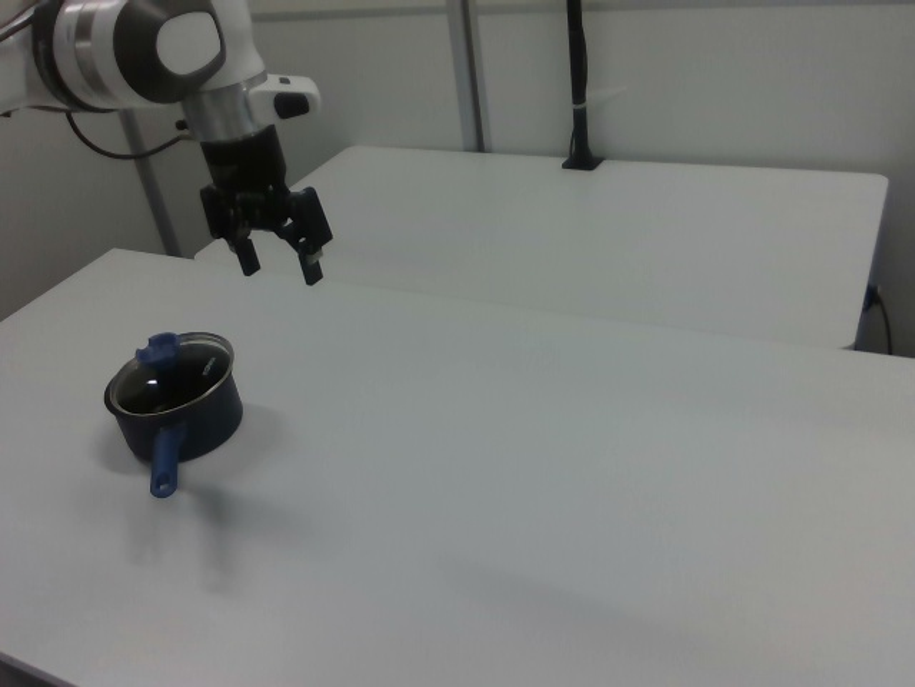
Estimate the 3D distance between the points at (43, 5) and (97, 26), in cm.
9.0
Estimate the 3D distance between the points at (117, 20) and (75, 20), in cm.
4.9
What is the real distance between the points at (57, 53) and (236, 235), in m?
0.258
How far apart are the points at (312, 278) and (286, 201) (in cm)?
8.7
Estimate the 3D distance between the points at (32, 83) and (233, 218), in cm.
23.0
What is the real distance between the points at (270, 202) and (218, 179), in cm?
5.5
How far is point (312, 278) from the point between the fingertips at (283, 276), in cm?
5.1
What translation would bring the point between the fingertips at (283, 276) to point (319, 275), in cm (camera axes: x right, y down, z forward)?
4.5, 0.1, -3.5
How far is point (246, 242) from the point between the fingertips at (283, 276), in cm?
5.7
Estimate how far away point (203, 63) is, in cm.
74.0
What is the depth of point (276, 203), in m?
0.872
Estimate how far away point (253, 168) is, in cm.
84.6
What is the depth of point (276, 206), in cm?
87.4
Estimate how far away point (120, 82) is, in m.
0.708
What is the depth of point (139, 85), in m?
0.709
